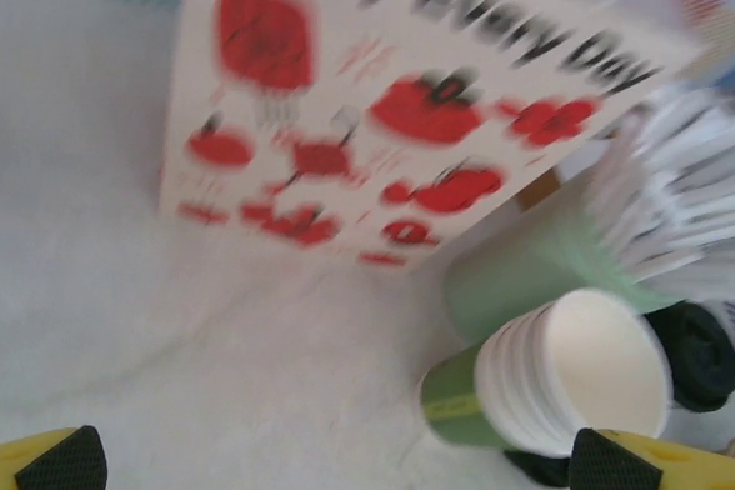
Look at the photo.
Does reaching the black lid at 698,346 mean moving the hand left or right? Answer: right
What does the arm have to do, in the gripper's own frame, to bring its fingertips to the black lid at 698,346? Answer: right: 10.4 inches, down: 5.2 inches, forward: 8.9 inches
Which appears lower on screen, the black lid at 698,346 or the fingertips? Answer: the fingertips
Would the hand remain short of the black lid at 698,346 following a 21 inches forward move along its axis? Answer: no
